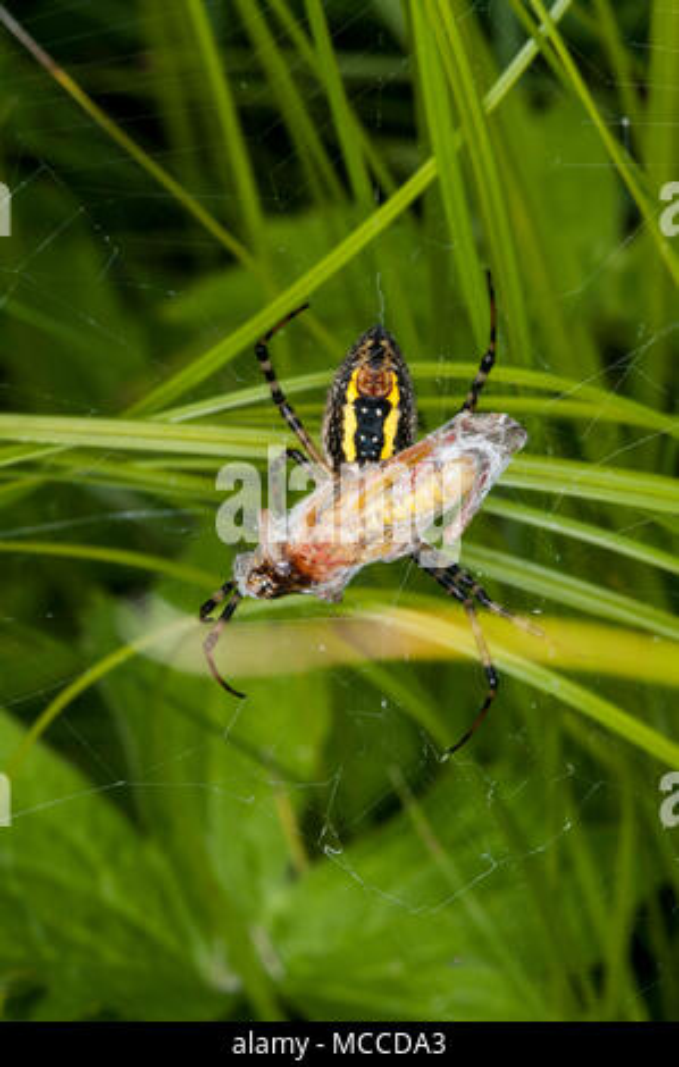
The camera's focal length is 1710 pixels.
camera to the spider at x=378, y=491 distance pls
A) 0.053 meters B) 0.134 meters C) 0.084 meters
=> B
